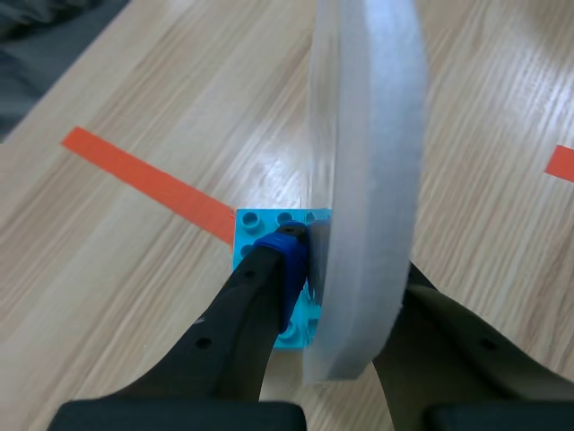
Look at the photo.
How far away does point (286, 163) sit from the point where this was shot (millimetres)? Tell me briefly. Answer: Its depth is about 220 mm.
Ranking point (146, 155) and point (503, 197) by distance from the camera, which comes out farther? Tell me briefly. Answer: Point (146, 155) is the farther one.
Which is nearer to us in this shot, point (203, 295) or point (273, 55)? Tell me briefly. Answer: Point (203, 295) is nearer.
